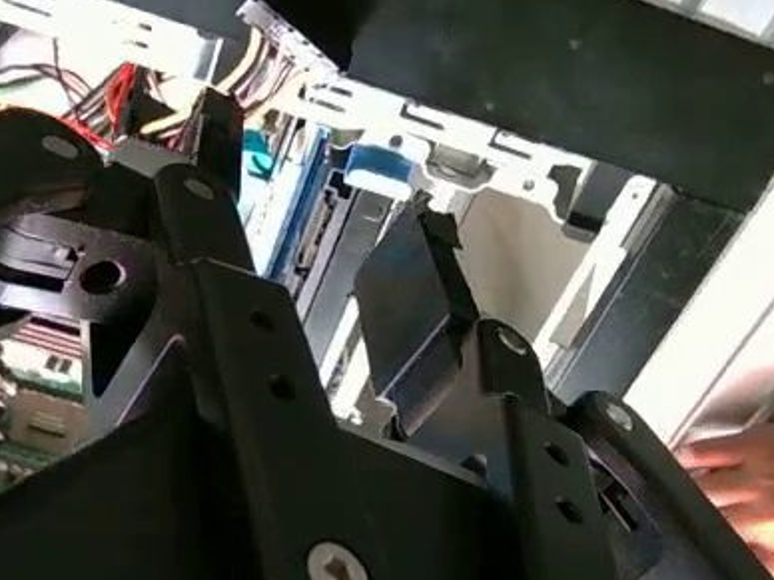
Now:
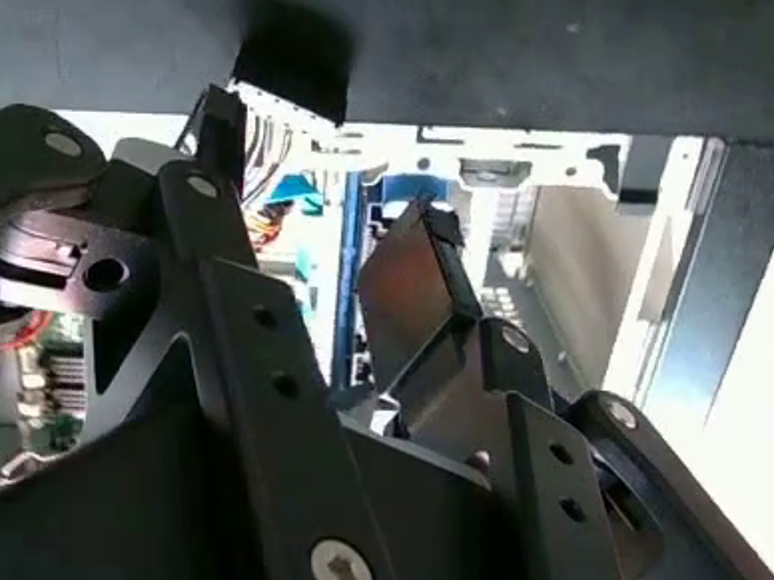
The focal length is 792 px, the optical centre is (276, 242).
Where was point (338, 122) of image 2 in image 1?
[340, 69]
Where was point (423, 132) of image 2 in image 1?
[409, 107]
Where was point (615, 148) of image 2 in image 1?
[576, 171]
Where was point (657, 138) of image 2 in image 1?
[619, 171]
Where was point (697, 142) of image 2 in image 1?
[649, 185]
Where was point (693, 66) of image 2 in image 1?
[668, 112]
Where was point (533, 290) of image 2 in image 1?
hidden
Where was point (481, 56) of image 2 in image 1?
[485, 48]
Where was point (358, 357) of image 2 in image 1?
hidden
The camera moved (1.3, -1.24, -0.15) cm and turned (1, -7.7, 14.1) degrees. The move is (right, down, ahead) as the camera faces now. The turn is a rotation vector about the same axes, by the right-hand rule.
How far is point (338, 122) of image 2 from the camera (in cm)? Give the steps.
Match in image 1: (340, 69)
Lens distortion: small
Without the rotation = (340, 69) rotated by (-1, 7.7, -14.1) degrees = (404, 57)
Shift in x = 404 - 338 = 66 px
Pixels from centre = 404 - 276 = 128 px
Depth = (focal length × move right - pixels from centre × move ahead) / shift = (792 × 1.3 - 128 × (-0.15)) / 66 = (1029.6 - (-19.2)) / 66 = 1048.8 / 66 = 15.9 cm
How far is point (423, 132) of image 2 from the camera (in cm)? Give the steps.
Match in image 1: (409, 107)
Lens distortion: small
Without the rotation = (409, 107) rotated by (-1, 7.7, -14.1) degrees = (483, 75)
Shift in x = 483 - 423 = 60 px
Pixels from centre = 483 - 276 = 207 px
Depth = (focal length × move right - pixels from centre × move ahead) / shift = (792 × 1.3 - 207 × (-0.15)) / 60 = (1029.6 - (-31.05)) / 60 = 1060.65 / 60 = 17.7 cm
